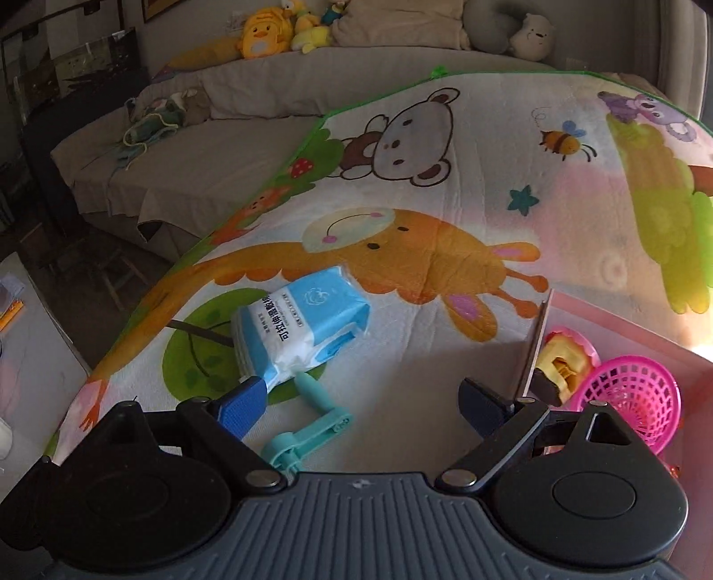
Input: Range to pixel (x=391, y=360)? I need it in cm.
Output: 26.8
Input: I need to know which of pixel (x=272, y=303) and pixel (x=219, y=295) is farther from the camera.
Output: pixel (x=219, y=295)
Input: Please determine whether pixel (x=474, y=250) is closer to the camera than pixel (x=564, y=403). True or false?
Output: false
Input: Pick the nearer of pixel (x=238, y=99) and pixel (x=246, y=399).
Output: pixel (x=246, y=399)
Input: what is distance between pixel (x=272, y=303) and pixel (x=238, y=99)
I need it in cm.
Output: 138.7
